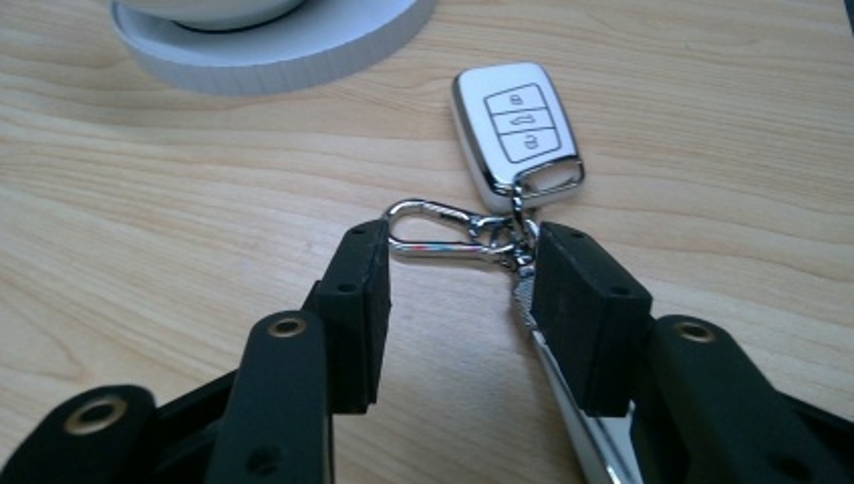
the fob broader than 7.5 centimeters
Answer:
no
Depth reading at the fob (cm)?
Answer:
15.2
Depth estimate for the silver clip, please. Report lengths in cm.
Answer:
14.5
